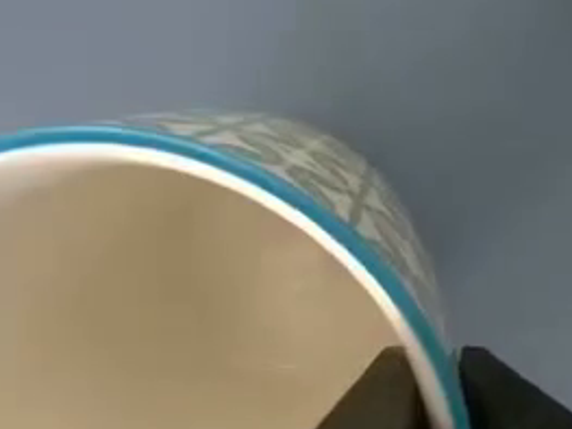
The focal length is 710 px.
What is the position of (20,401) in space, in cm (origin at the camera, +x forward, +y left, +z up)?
(12.9, 4.6, -3.3)

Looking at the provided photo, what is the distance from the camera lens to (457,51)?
17.6 centimetres

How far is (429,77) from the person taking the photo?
17.9 centimetres

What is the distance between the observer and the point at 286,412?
0.502ft

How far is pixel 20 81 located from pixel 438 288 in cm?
12.6

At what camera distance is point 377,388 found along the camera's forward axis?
0.088 meters

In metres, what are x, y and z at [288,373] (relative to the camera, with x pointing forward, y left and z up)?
(0.161, -0.001, -0.036)

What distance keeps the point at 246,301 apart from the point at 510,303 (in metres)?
0.071

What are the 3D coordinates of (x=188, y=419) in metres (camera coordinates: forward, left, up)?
(0.148, 0.020, -0.043)

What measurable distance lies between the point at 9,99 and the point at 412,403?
0.161 m

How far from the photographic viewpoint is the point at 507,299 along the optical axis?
0.183 meters

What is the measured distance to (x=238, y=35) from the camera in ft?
0.616

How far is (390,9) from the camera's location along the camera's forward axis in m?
0.178

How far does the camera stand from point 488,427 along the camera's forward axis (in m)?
0.078

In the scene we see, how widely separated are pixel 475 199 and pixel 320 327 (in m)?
0.055

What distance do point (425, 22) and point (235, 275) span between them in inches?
3.09

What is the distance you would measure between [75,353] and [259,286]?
0.148ft

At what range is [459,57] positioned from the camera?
0.176 m
